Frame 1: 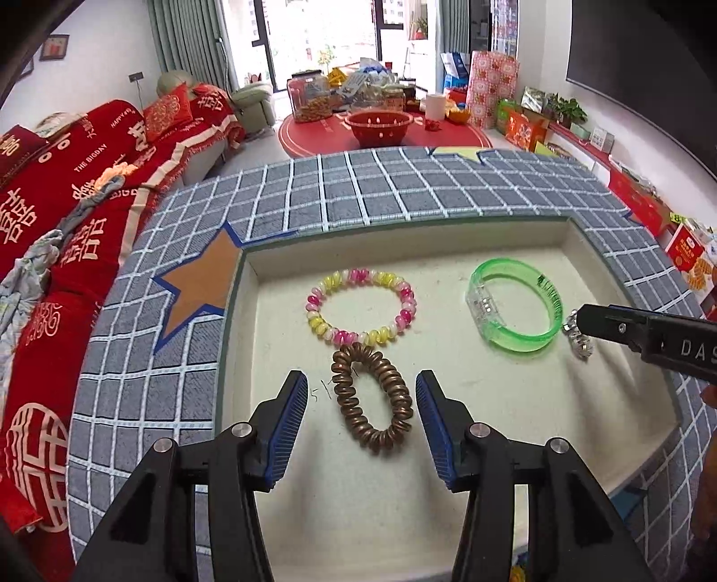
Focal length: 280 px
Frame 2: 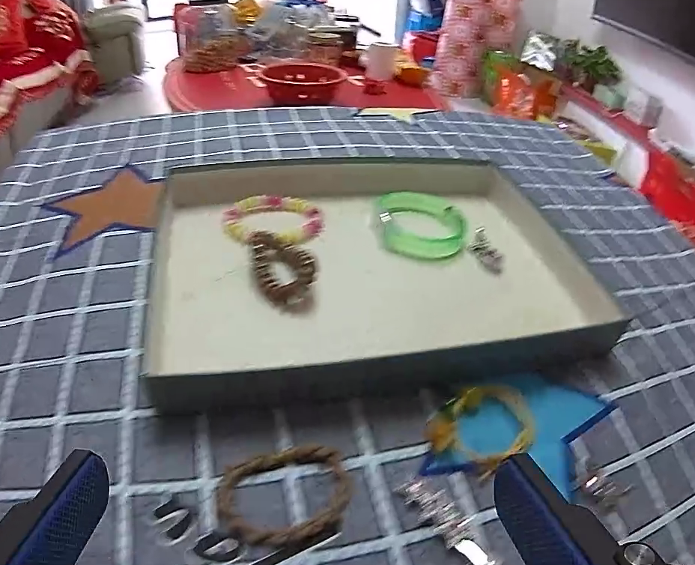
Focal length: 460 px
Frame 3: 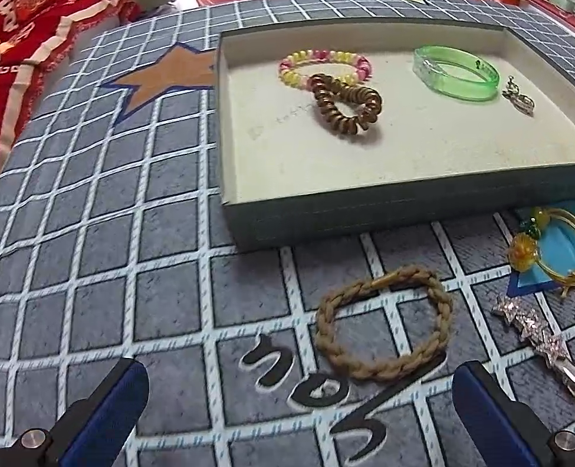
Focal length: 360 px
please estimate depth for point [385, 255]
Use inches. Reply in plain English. Depth: 7 in.
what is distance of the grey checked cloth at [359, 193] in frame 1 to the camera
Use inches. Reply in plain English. Depth: 11 in.
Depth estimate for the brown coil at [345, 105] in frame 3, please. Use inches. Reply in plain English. That's 9 in.
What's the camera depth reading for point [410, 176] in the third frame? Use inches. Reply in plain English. 8 in from the camera.
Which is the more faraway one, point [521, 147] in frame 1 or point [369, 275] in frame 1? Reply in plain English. Looks like point [521, 147] in frame 1.
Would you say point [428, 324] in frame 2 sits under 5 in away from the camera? no
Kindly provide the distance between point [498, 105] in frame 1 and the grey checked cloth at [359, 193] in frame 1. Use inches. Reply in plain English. It comes to 97 in.
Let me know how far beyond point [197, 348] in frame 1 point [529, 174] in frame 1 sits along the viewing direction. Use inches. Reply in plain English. Something like 5 in.
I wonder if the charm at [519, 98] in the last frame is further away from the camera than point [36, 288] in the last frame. yes
